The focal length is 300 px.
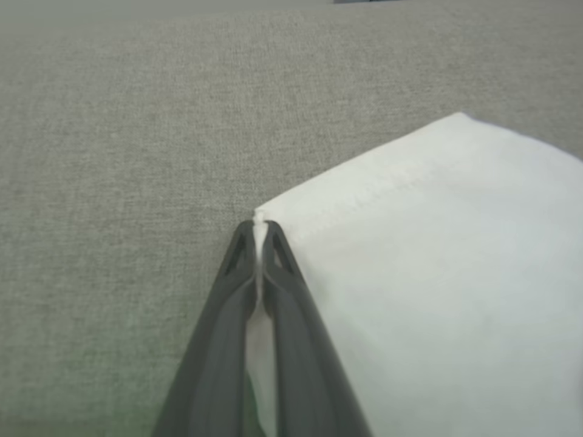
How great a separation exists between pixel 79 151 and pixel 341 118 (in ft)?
0.356

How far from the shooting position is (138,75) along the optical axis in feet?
0.433

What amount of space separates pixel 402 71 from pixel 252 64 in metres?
0.067

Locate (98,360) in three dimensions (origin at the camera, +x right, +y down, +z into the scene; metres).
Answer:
(-0.059, 0.044, 0.087)

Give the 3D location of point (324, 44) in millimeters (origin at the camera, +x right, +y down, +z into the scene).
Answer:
(16, -83, 141)

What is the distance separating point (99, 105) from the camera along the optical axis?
0.124 meters

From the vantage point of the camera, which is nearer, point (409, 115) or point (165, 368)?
point (165, 368)

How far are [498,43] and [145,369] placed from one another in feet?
0.651

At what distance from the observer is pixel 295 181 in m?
0.110

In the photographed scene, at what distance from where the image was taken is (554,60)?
0.137 meters

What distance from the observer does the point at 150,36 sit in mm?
144

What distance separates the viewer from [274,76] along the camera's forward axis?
13.1 cm

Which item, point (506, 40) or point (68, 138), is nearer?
point (68, 138)

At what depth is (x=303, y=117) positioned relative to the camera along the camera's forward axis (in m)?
0.122

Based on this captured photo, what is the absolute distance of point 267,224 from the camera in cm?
9.8

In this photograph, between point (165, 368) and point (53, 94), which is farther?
point (53, 94)

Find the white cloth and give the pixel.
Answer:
[455,272]

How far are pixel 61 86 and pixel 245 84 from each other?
90 mm
